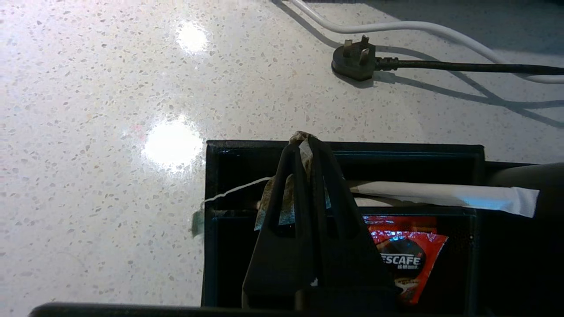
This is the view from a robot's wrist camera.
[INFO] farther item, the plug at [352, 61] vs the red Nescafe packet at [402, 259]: the plug
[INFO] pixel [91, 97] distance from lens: 24 cm
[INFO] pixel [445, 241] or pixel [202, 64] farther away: pixel [202, 64]
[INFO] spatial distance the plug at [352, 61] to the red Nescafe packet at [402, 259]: 17 cm
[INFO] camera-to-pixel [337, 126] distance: 26 cm
